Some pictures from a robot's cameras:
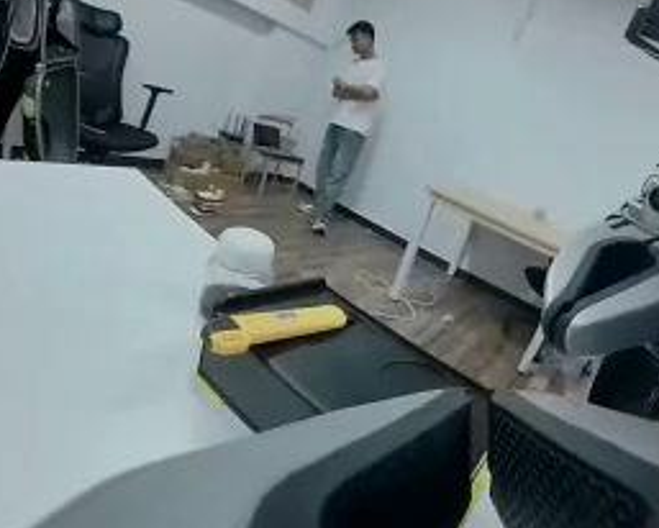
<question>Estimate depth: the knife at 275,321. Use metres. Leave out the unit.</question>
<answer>0.32</answer>
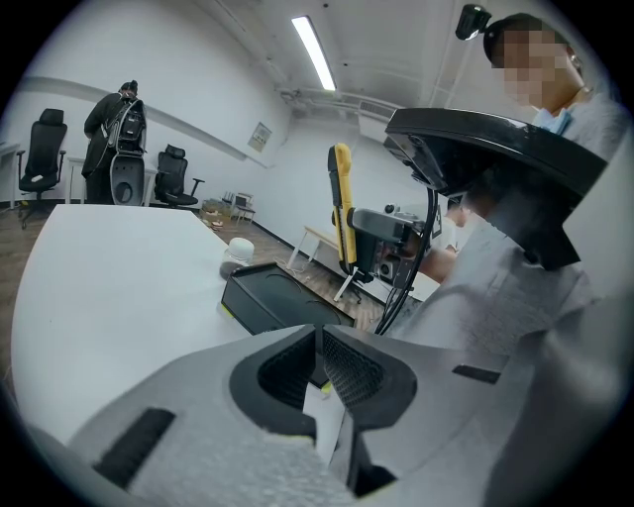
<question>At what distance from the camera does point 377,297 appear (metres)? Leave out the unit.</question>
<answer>2.52</answer>
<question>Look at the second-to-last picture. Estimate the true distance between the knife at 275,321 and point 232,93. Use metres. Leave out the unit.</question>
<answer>3.11</answer>
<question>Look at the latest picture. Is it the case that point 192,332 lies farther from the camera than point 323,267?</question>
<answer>No</answer>
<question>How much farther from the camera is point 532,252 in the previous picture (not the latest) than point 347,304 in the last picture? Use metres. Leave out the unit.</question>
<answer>0.39</answer>
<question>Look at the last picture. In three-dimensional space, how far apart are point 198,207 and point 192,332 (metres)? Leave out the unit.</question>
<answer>3.02</answer>
